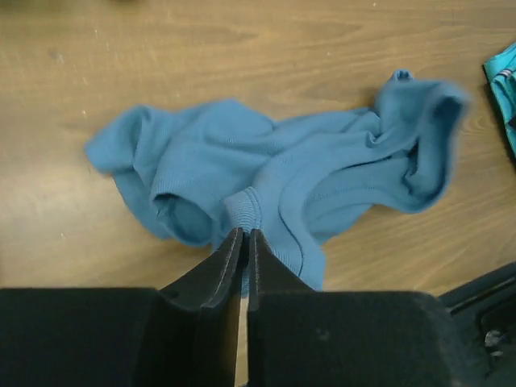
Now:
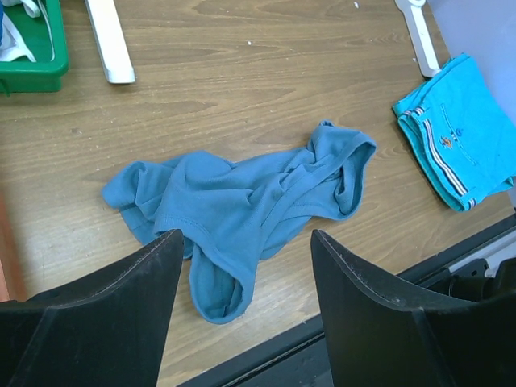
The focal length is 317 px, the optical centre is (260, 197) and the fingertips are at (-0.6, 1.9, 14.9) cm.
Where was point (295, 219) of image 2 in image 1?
[350, 207]
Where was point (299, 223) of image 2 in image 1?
[355, 212]
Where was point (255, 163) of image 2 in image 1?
[302, 124]
